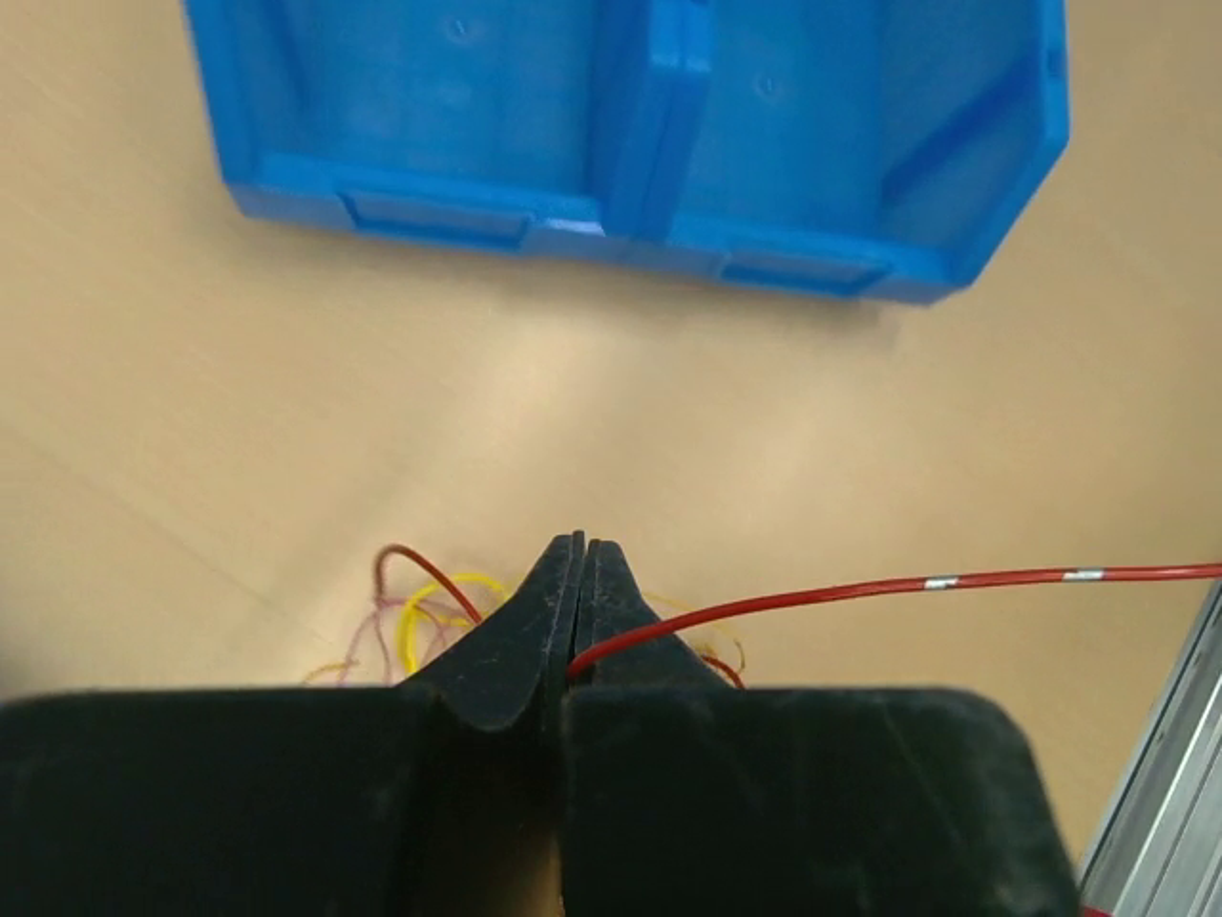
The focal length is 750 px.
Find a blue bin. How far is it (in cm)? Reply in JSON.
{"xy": [833, 148], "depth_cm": 37.5}
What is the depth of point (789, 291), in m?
0.339
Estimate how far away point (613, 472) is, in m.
0.338
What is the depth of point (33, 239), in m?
0.297
